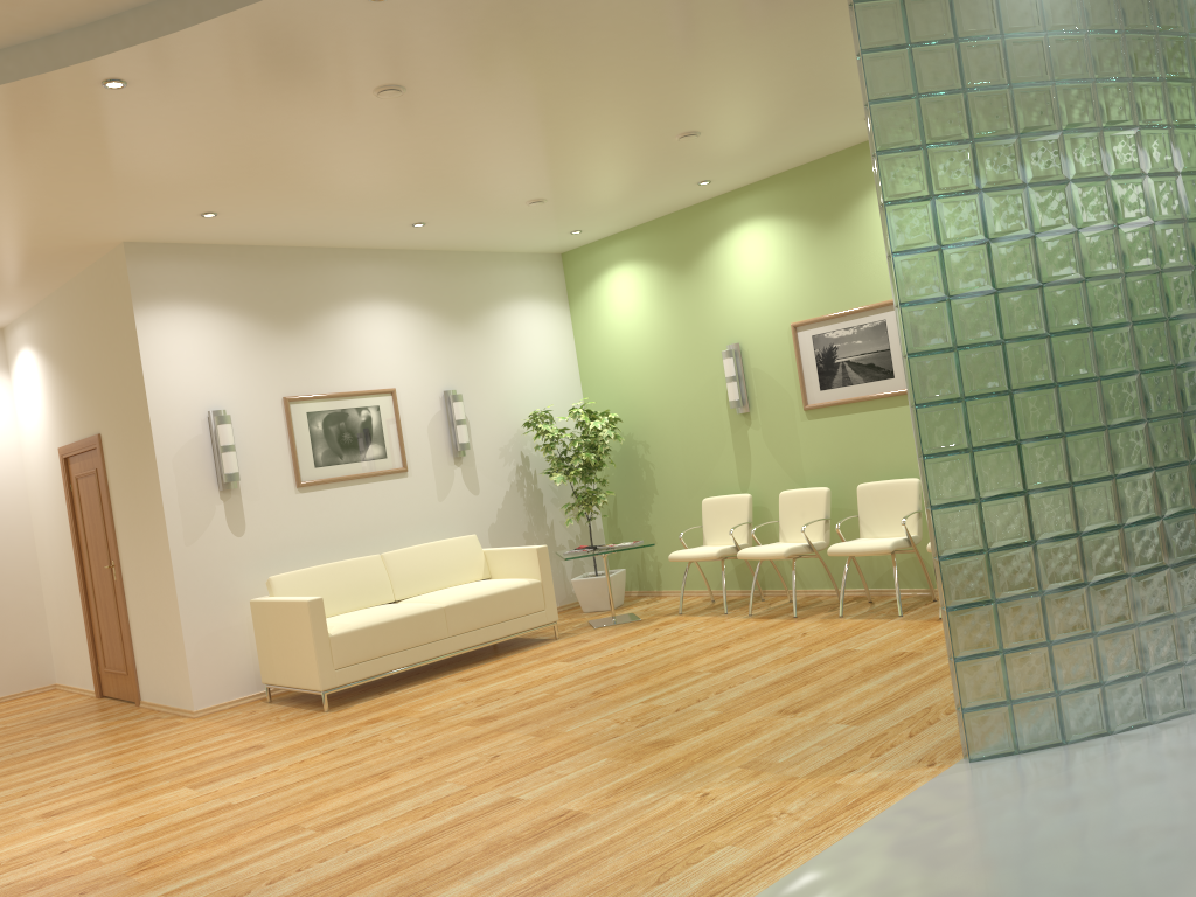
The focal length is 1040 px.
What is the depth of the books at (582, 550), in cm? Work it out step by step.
Endpoints: (564, 551), (601, 552)
Physical size ≈ 30.4 cm
Size in the image = √((601 − 564)² + (552 − 551)²) = 37 px
Depth = focal length × physical size ÷ size in the image = 1040 × 30.4 ÷ 37 = 854.5 cm
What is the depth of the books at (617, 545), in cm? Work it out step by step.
Endpoints: (596, 548), (643, 542)
Physical size ≈ 38.3 cm
Size in the image = √((643 − 596)² + (548 − 542)²) = 47 px
Depth = focal length × physical size ÷ size in the image = 1040 × 38.3 ÷ 47 = 847.5 cm
